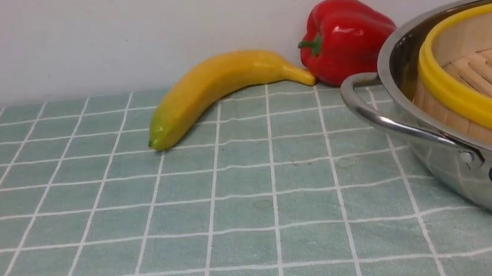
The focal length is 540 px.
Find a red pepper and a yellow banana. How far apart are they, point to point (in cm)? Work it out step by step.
Red pepper: at (349, 30), depth ≈ 47.4 cm
Yellow banana: at (237, 69), depth ≈ 51.8 cm
Difference across the image ≈ 9.9 cm
Depth difference = 51.8 - 47.4 = 4.4 cm
Total distance = √(difference across the image² + depth difference²) = √(9.9² + 4.4²) = 10.8 cm
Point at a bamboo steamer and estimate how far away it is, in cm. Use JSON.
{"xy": [491, 42], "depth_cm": 44.8}
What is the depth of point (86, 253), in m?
0.376
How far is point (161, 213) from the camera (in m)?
0.400
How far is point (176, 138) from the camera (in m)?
0.469
